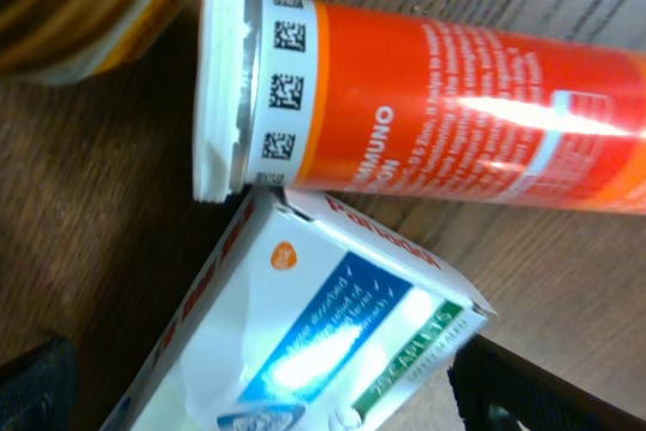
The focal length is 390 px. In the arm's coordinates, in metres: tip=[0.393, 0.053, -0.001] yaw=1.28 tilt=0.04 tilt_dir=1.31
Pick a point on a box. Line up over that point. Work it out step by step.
Box: pixel (327, 312)
Going straight down, the gripper lands at: (262, 356)
Error right in the picture ~ 0.012 m
Error up in the picture ~ 0.024 m
Picture right, in the arm's axes = (cos(yaw), sin(yaw)) = (cos(1.28), sin(1.28)) = (0.287, 0.958)
Picture up, in the arm's axes = (-sin(yaw), cos(yaw)) = (-0.958, 0.287)
Move = error right * picture right + error up * picture up = 0.012 * (0.287, 0.958) + 0.024 * (-0.958, 0.287) = (-0.020, 0.018) m
New position = tip + move = (0.393, 0.053) + (-0.020, 0.018) = (0.373, 0.071) m
Distance to move = sqrt((-0.020)**2 + 0.018**2) = 0.027 m
Already lined up (within 0.02 m)? 0.027 >= 0.02, so no
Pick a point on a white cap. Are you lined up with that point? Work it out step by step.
White cap: pixel (223, 25)
Going straight down, the gripper lands at: (262, 356)
Error right in the picture ~ -0.006 m
Error up in the picture ~ 0.072 m
Picture right, in the arm's axes = (cos(yaw), sin(yaw)) = (cos(1.28), sin(1.28)) = (0.287, 0.958)
Picture up, in the arm's axes = (-sin(yaw), cos(yaw)) = (-0.958, 0.287)
Move = error right * picture right + error up * picture up = -0.006 * (0.287, 0.958) + 0.072 * (-0.958, 0.287) = (-0.071, 0.015) m
New position = tip + move = (0.393, 0.053) + (-0.071, 0.015) = (0.322, 0.068) m
Distance to move = sqrt((-0.071)**2 + 0.015**2) = 0.073 m
Lined up (within 0.02 m)? 0.073 >= 0.02, so no
